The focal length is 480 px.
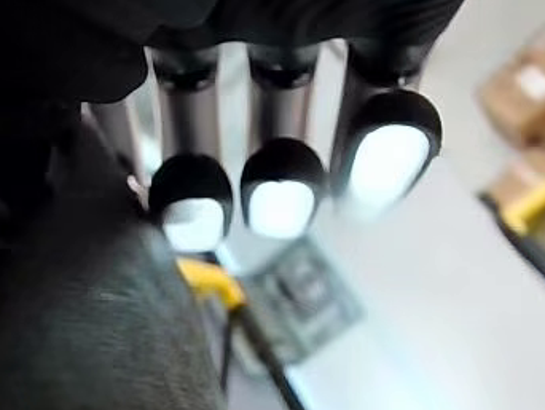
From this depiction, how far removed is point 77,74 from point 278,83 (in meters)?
0.064

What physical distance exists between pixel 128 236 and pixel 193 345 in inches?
0.97

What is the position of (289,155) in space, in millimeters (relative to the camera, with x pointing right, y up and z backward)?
(4, 12, -125)

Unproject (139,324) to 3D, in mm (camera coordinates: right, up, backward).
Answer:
(-20, -18, -70)

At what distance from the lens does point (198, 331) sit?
0.284ft

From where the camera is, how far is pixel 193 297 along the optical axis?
0.109 meters

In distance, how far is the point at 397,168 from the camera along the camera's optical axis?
11.6cm

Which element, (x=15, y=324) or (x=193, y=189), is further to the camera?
(x=193, y=189)

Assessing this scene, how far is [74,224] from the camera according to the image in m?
0.080

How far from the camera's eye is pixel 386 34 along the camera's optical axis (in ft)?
0.320

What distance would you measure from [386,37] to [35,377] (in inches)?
3.34

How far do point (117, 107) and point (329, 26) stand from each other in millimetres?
64

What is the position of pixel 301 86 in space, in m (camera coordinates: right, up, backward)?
(0.007, 0.028, -0.122)

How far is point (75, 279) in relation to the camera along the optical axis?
0.222 feet

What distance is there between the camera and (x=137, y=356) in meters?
0.064

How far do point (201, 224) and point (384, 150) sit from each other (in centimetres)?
4.5

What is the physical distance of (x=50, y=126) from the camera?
69mm

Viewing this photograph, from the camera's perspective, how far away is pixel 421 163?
115 mm

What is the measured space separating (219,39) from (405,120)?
0.044 m
